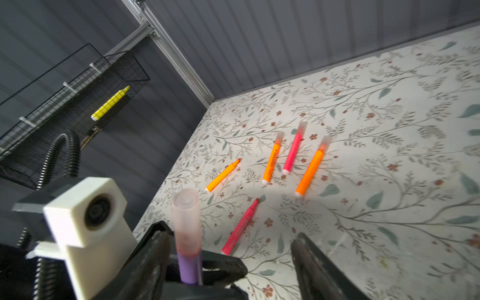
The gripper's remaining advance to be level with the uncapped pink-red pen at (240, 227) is 169 mm.
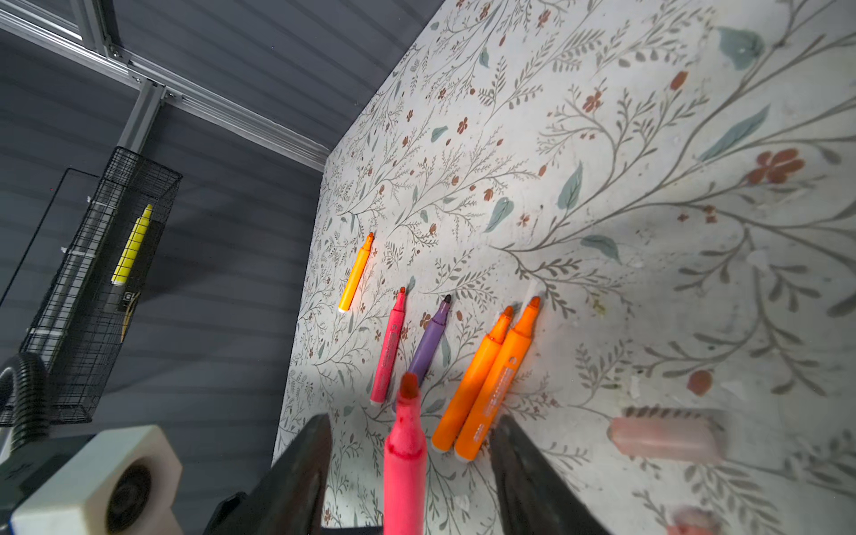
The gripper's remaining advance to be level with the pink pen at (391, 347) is 190 mm.
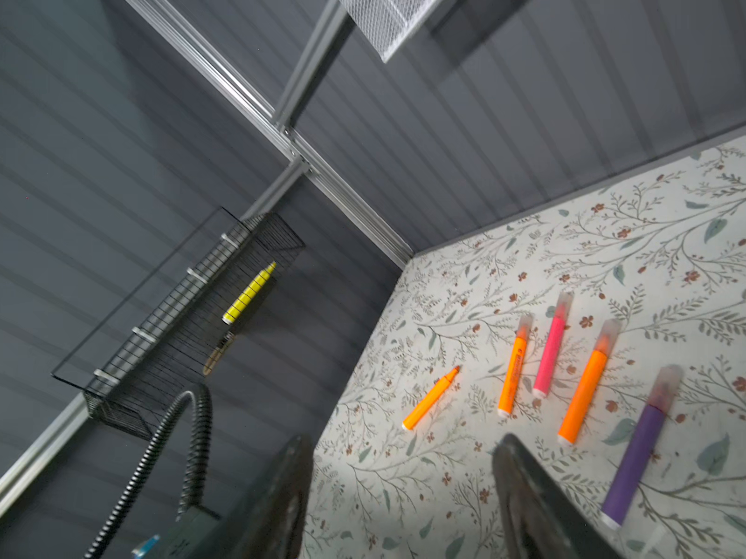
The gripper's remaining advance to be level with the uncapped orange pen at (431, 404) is 277 mm.
